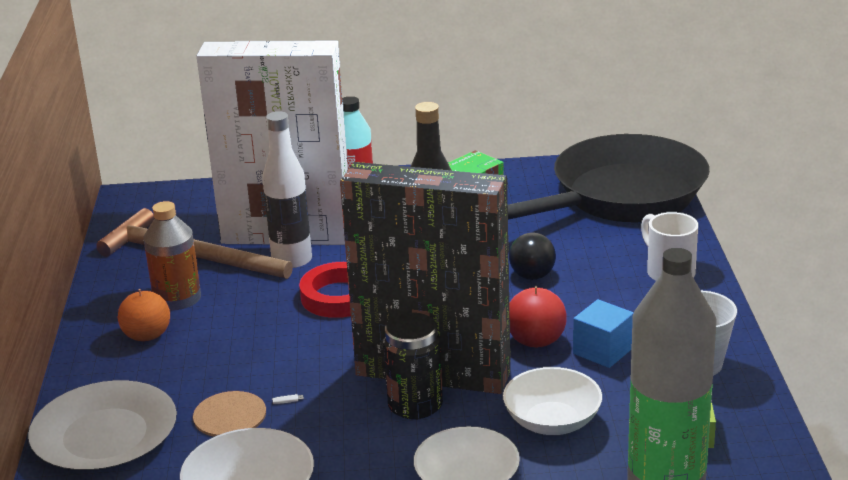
The hammer lies at roughly 7.0 feet from the camera.
Measured end to end, the bottle at [172, 258] is approximately 0.5 feet.
The overall length of the jar works out to 0.4 feet.
The z-distance from the camera to the coaster is 5.9 feet.
The physical width of the bottle at [172, 258] comes out to 0.2 feet.
The estimated width of the jar is 0.2 feet.
